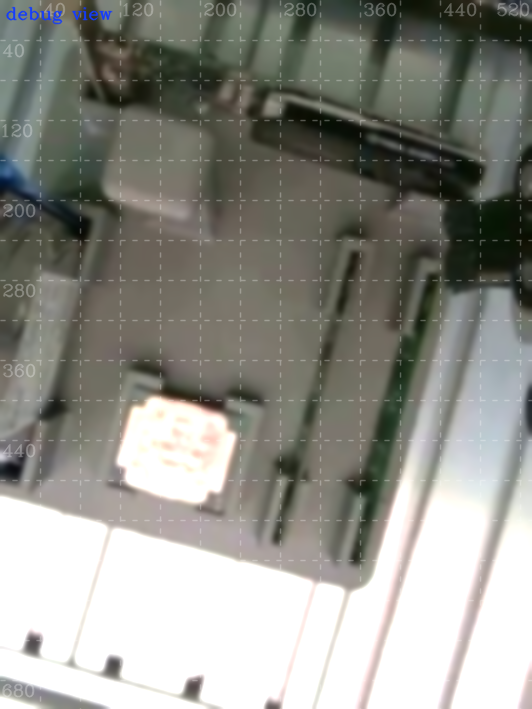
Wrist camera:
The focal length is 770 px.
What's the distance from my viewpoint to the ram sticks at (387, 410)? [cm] 35.9 centimetres
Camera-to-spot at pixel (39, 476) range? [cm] 34.1 centimetres
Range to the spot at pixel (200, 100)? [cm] 30.5 centimetres
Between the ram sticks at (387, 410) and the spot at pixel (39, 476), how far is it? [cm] 16.0 centimetres
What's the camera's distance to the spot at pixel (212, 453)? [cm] 35.2 centimetres
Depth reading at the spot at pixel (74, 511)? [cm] 36.4 centimetres
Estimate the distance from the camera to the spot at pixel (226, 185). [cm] 35.7 centimetres
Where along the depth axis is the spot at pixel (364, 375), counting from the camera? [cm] 36.6 centimetres
